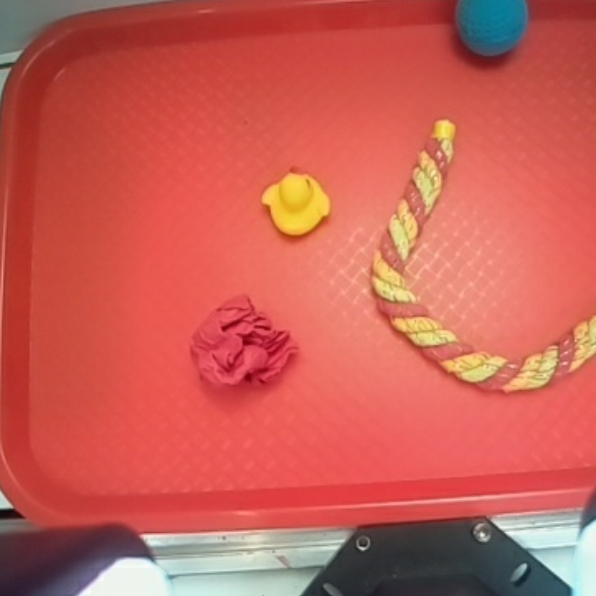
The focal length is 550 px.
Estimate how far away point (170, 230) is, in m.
0.297
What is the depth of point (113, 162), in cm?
30.2
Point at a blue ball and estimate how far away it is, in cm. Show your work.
Location: (491, 12)
Edge pixels: (456, 17), (527, 17)
Apparent span = 527 - 456 = 71 px
Physical span ≈ 4.0 cm
Distance from the camera = focal length × physical span / apparent span = 550 × 4.0 / 71 = 31.0 cm
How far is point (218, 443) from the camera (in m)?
0.285
